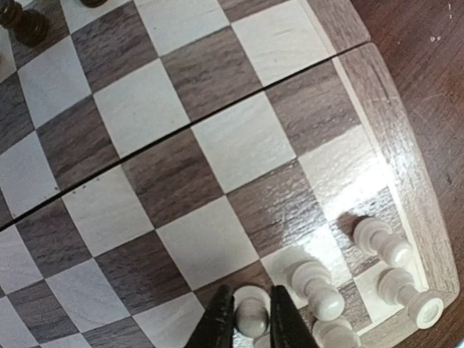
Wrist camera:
To aim the arm at the square checkered wooden board near (184, 144), jog it 0.026m left and 0.040m up.
